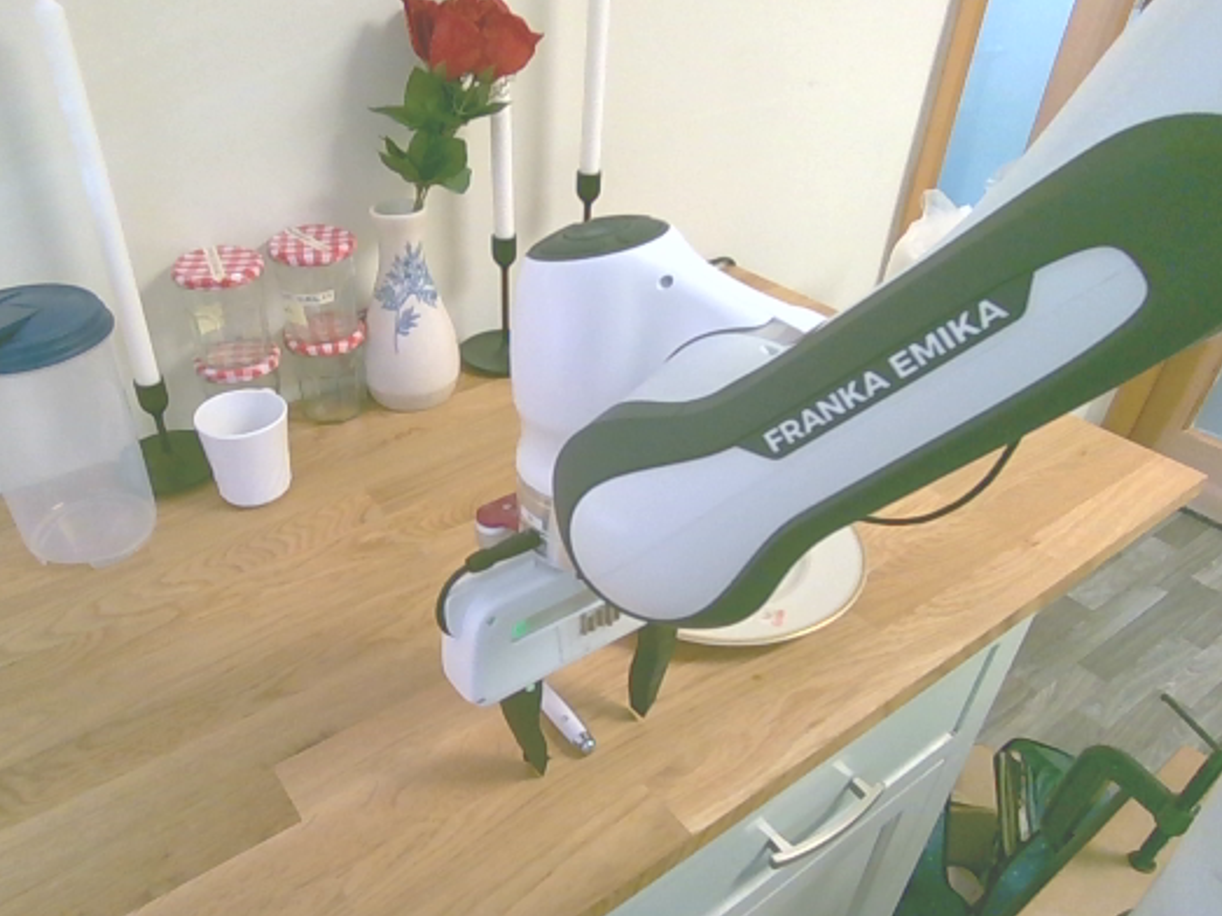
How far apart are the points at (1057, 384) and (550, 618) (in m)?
0.30
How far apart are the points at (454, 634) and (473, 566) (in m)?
0.05
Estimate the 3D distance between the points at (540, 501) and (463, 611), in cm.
7.4
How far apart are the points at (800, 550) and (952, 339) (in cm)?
8.9
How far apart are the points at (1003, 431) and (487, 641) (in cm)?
28.6
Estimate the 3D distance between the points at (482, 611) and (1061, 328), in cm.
30.2
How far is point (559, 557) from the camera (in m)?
0.50
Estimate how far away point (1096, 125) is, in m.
0.26
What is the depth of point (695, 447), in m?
0.33
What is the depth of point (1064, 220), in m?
0.25
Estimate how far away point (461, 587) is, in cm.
49.2
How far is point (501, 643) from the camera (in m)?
0.51
